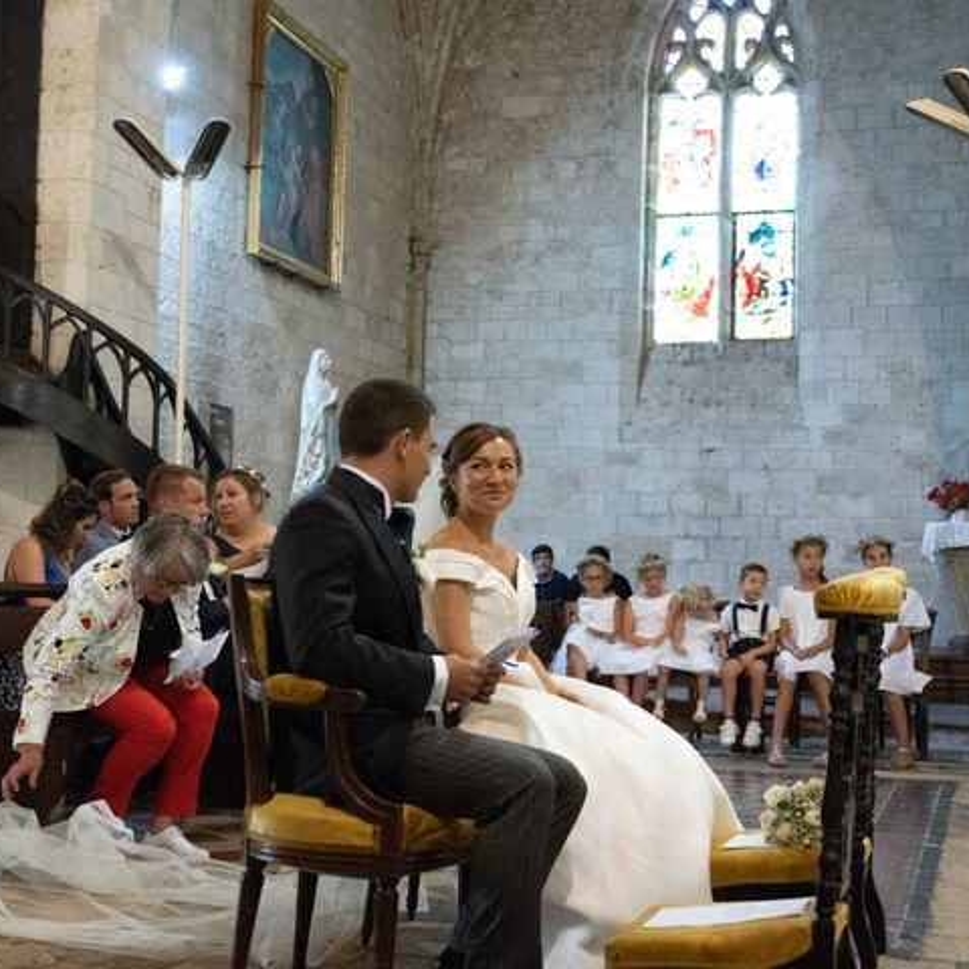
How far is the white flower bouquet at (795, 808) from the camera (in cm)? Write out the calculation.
Edge pixels: (797, 779), (797, 848)
Real size ≈ 13.6 cm
Size in the image = 848 - 779 = 69 px
Focal length ≈ 1560 px
Depth = focal length · real size / size in the image = 1560 · 13.6 / 69 = 307.5 cm
